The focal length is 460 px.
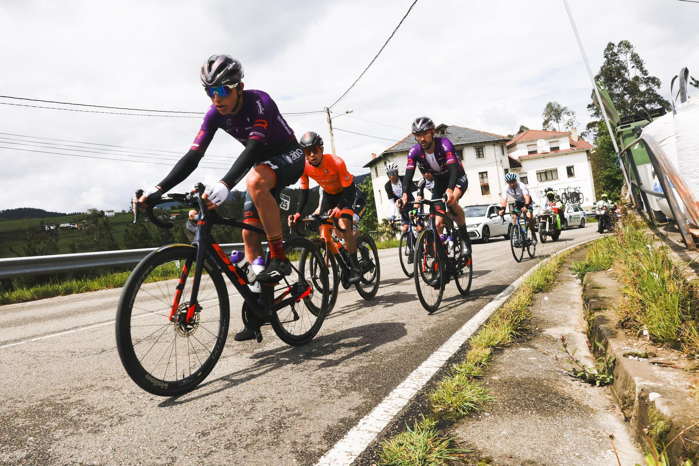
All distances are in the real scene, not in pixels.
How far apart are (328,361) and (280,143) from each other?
1.67 metres

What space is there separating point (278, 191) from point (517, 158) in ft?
201

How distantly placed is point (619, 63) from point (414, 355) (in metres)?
55.4

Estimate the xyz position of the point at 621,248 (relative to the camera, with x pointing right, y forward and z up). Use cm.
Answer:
(334, 563, -18)

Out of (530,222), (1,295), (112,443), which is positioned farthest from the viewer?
(530,222)

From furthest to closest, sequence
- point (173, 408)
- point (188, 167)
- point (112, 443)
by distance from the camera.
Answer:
point (188, 167) → point (173, 408) → point (112, 443)

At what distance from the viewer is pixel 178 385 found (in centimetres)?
264

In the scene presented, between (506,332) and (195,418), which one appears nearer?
(195,418)

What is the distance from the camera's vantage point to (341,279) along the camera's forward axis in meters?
5.39

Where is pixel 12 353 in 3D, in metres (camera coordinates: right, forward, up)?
(-2.88, 3.91, -1.03)

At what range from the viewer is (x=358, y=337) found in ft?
12.5

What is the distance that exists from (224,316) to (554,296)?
3704 mm

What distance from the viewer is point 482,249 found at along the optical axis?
14.0 meters

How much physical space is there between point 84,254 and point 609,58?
54075mm

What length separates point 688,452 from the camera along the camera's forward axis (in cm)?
160

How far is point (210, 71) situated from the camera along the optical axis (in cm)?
311

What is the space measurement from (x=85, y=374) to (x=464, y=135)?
52858mm

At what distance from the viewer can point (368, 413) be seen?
7.48 feet

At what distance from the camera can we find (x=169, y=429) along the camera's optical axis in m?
2.20

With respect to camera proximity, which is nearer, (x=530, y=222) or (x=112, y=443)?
(x=112, y=443)

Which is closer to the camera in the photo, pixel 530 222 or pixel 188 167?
pixel 188 167

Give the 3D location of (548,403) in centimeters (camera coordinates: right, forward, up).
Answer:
(101, 232, -87)

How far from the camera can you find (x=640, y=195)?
750 centimetres
